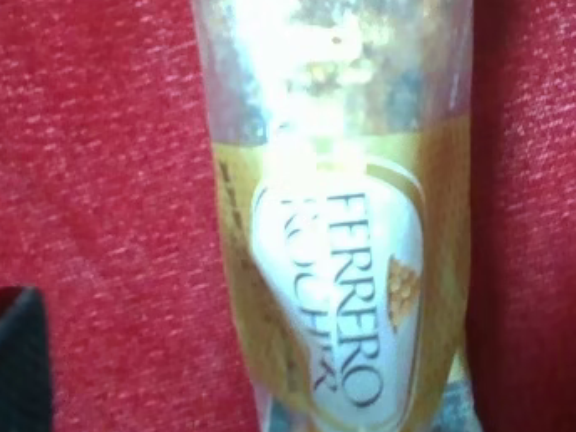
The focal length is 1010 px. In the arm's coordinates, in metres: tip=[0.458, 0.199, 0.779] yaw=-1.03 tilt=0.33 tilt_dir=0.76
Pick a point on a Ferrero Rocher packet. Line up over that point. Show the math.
Ferrero Rocher packet: pixel (340, 168)
Going straight down, the gripper lands at: (331, 321)
Error right in the picture ≈ 0.001 m
Error up in the picture ≈ 0.021 m
Picture right, in the arm's axes = (cos(yaw), sin(yaw)) = (cos(-1.03), sin(-1.03)) = (0.515, -0.857)
Picture up, in the arm's axes = (-sin(yaw), cos(yaw)) = (0.857, 0.515)
Move = error right × picture right + error up × picture up = 0.001 × (0.515, -0.857) + 0.021 × (0.857, 0.515) = (0.019, 0.010) m
New position = tip + move = (0.458, 0.199) + (0.019, 0.010) = (0.477, 0.209) m
Distance to move = √(0.019² + 0.010²) = 0.021 m
Lined up before moving (within 0.02 m)? 0.021 ≥ 0.02, so no
